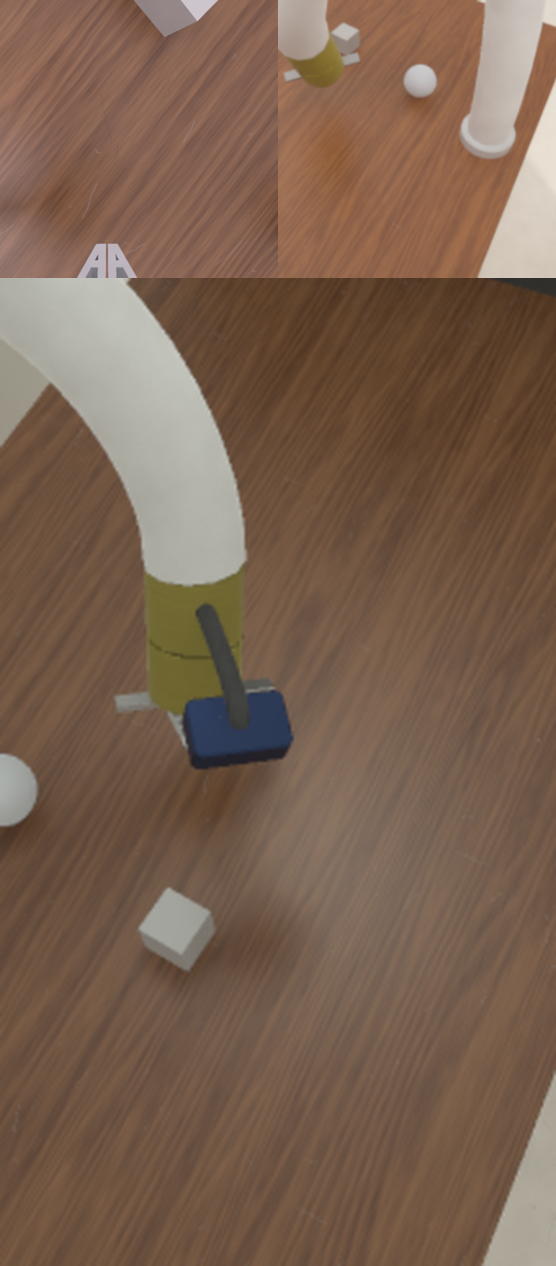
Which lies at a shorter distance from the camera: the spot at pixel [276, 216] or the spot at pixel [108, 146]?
the spot at pixel [108, 146]
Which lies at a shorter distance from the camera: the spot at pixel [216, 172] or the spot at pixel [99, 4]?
the spot at pixel [99, 4]
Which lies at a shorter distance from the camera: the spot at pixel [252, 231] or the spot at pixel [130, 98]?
the spot at pixel [130, 98]
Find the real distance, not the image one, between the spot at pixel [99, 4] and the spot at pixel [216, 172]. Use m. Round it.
0.12 m
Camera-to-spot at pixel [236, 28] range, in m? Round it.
0.19 m
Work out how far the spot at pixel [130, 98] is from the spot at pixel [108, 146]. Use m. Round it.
0.03 m
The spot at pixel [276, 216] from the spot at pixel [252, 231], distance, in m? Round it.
0.02 m
